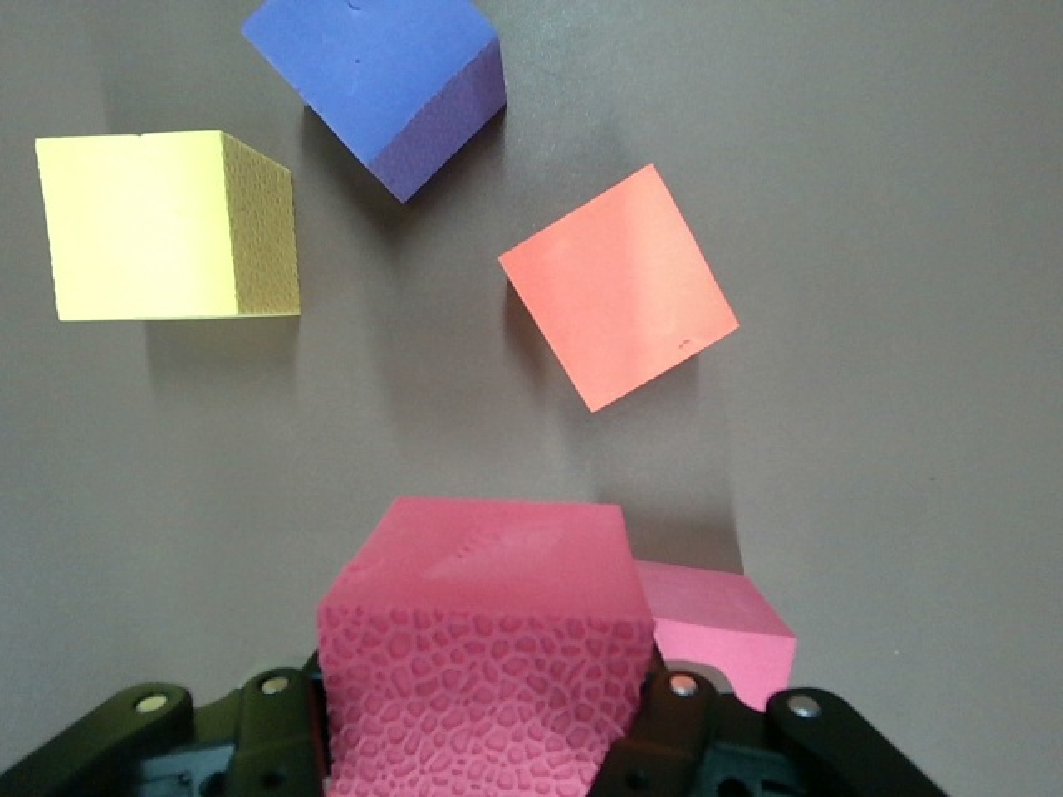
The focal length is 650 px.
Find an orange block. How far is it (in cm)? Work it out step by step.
Location: (622, 294)
Edge pixels: (575, 212), (670, 368)
Apparent size = √((670 - 575)² + (368 - 212)²) = 183 px
Real size ≈ 6.1 cm
Depth = focal length · real size / apparent size = 650 · 6.1 / 183 = 21.7 cm
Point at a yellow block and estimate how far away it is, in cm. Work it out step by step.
Location: (171, 224)
Edge pixels: (164, 134), (171, 318)
Apparent size = √((171 - 164)² + (318 - 134)²) = 184 px
Real size ≈ 6.0 cm
Depth = focal length · real size / apparent size = 650 · 6.0 / 184 = 21.2 cm
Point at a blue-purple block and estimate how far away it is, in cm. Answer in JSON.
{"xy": [401, 75], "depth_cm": 20.7}
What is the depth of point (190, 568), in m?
0.292
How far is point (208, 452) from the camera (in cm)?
28.5
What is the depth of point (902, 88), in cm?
26.3
